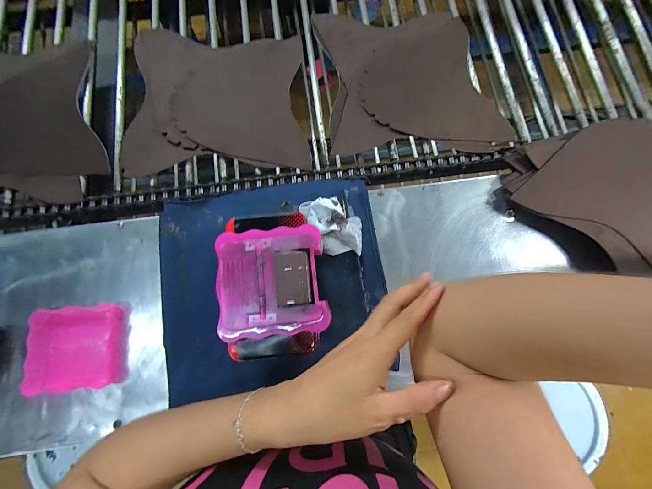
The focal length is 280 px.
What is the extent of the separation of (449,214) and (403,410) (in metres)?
0.319

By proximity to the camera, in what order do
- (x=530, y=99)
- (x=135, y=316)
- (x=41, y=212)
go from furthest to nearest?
(x=530, y=99) → (x=41, y=212) → (x=135, y=316)

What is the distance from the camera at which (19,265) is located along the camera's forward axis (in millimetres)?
406

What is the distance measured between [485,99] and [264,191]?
0.421 m

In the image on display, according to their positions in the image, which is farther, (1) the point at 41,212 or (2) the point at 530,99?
(2) the point at 530,99

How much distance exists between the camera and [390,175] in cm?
46.0

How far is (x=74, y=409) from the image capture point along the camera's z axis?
0.357 metres

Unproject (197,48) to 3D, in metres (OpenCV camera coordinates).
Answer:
(-0.234, -0.358, 0.503)

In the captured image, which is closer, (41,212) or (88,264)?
(88,264)

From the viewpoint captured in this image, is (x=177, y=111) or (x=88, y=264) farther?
(x=177, y=111)

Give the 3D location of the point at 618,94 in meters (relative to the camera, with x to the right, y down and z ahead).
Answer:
(0.523, -0.268, 0.494)

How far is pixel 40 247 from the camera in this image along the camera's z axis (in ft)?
1.355

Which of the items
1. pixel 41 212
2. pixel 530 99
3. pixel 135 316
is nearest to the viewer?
pixel 135 316

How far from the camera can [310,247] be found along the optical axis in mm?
283

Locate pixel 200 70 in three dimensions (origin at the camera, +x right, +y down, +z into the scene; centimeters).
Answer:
(-22.6, -31.3, 49.7)

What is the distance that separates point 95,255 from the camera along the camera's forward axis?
1.332 feet

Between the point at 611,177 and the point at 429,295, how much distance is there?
0.416 m

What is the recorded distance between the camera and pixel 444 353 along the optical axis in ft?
0.687

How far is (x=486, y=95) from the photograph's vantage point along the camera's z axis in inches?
19.43

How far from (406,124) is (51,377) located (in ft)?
2.097

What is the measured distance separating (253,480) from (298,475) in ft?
0.110

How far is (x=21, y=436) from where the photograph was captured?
359 mm

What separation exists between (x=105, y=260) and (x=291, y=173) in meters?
0.305
